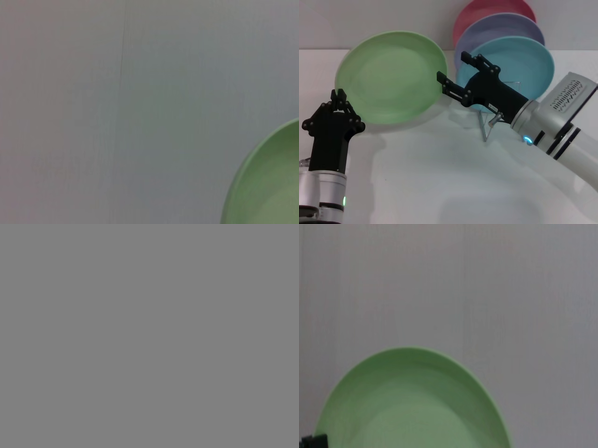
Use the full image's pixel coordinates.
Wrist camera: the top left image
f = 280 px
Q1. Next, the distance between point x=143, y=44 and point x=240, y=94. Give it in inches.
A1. 7.5

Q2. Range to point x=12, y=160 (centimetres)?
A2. 48.2

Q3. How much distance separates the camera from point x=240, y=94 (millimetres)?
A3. 497

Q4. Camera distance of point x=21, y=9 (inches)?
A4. 19.7

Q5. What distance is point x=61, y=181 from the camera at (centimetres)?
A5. 48.3

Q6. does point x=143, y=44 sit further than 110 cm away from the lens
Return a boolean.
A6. false

